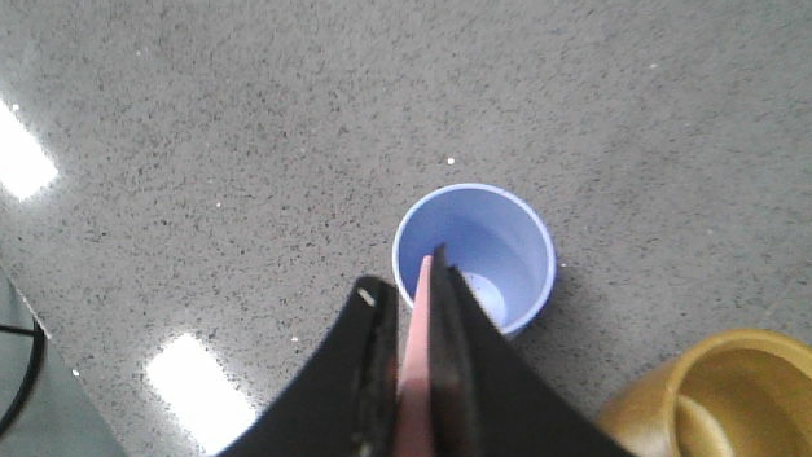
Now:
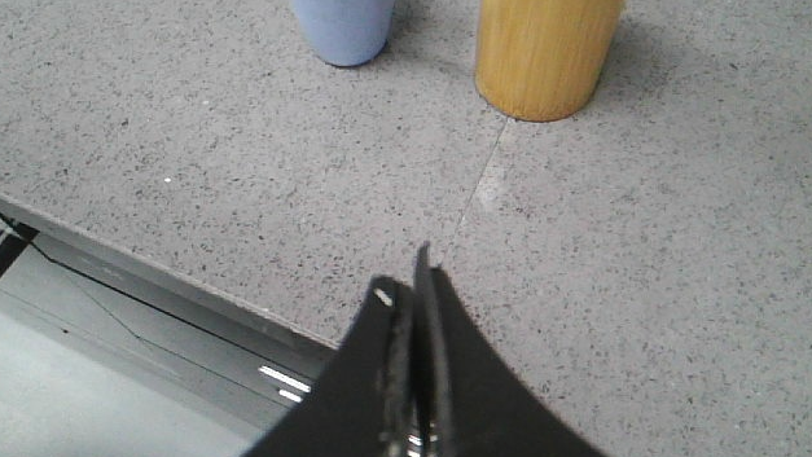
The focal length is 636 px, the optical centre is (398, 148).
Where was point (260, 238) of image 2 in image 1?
out of view
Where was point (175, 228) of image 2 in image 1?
out of view
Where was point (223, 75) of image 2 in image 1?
[321, 308]
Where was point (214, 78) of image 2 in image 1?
[312, 308]
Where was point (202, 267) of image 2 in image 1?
out of view
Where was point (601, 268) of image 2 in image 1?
out of view
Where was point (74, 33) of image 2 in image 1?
[197, 189]
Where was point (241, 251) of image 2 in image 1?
out of view
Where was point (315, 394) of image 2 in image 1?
on the gripper
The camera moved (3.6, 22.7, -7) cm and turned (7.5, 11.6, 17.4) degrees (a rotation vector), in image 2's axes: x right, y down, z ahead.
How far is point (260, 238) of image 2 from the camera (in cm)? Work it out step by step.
Same point in image 1: out of view, so can't triangulate
Depth ≈ 37.0 cm
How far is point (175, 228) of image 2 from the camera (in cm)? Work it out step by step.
Same point in image 1: out of view, so can't triangulate
Depth ≈ 37.7 cm
